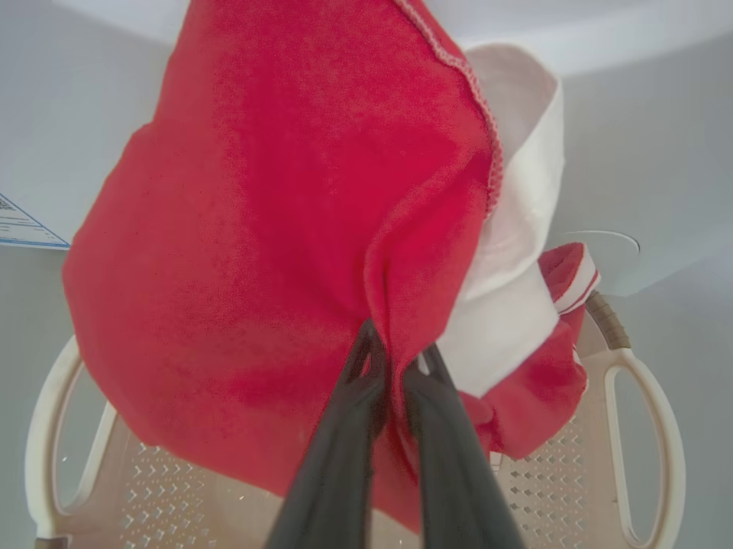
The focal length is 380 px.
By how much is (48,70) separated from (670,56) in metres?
0.255

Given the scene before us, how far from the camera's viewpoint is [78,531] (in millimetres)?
179

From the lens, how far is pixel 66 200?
10.18 inches

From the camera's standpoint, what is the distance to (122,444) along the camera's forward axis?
0.214m

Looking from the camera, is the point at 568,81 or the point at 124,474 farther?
the point at 124,474

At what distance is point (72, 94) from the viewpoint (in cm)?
17.0

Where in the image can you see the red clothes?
(272,252)

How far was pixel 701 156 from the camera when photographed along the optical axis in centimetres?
17.4

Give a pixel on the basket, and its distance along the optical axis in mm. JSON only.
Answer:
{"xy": [631, 412], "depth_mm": 325}

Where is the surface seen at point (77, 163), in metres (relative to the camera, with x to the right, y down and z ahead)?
(-0.167, -0.064, 0.219)

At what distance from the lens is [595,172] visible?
192mm

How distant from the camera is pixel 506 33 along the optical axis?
142 millimetres

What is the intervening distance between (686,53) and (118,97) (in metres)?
0.239

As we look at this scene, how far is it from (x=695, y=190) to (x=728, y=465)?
0.945ft

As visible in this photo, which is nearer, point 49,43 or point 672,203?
point 49,43

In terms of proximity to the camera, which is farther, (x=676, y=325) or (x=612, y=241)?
(x=676, y=325)

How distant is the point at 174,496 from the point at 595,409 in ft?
0.862

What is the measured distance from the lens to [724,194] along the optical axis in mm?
200

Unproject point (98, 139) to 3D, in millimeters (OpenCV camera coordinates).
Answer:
(-141, -71, 199)
